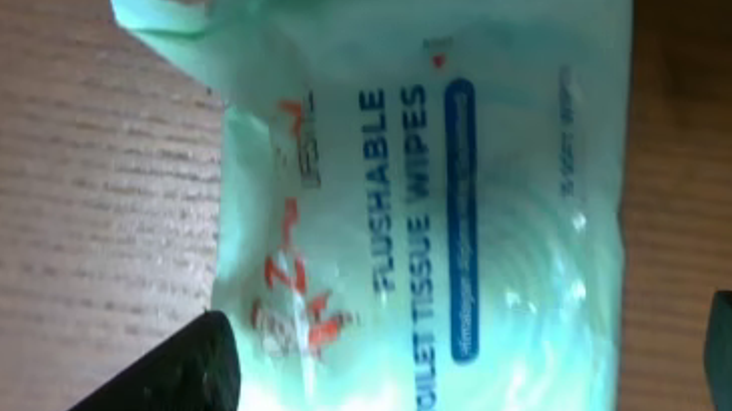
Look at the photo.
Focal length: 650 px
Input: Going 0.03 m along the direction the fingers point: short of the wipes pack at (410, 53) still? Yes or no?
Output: no
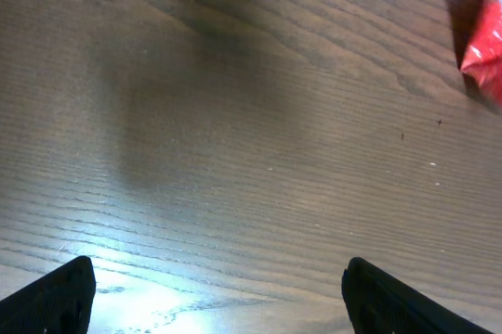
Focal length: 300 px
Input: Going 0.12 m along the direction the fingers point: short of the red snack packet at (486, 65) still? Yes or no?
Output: yes
